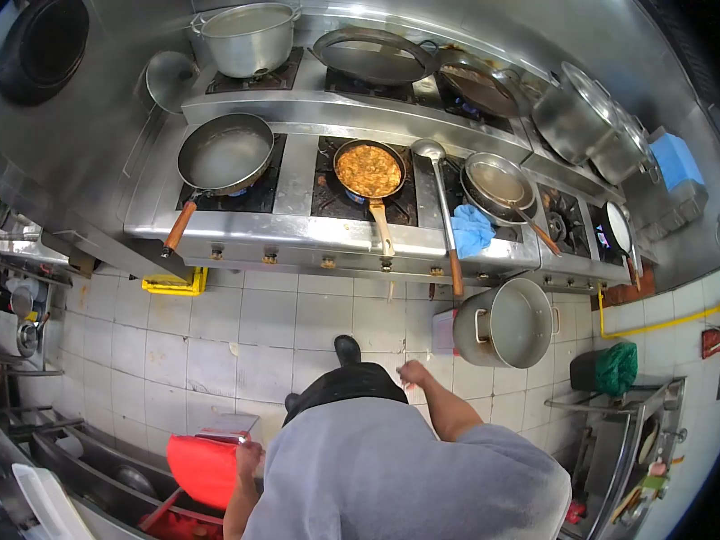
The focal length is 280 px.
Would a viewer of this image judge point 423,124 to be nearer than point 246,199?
No

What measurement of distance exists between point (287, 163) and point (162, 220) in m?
0.416

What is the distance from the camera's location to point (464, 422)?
0.419m

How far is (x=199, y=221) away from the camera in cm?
99.8

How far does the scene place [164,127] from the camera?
2.268 ft

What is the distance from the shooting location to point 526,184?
0.744 meters

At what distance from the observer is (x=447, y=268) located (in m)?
0.875

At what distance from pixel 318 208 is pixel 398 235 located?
0.755ft

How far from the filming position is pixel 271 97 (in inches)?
29.46

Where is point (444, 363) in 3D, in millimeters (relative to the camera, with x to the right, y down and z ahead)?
(475, 512, 1417)

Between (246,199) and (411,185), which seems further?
(411,185)

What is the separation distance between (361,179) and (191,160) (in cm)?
48.4

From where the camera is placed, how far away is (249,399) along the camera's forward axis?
1189 mm

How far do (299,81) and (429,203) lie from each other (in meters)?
0.591

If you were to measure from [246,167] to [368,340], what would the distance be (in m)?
1.048

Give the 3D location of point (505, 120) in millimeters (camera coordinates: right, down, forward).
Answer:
(568, -565, 838)

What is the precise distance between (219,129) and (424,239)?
693 millimetres

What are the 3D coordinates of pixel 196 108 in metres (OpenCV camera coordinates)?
(-0.545, -0.558, 0.702)

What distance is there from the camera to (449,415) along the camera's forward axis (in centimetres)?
47.2

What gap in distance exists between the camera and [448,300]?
1.534 meters

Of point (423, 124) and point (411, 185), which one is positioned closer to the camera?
point (411, 185)
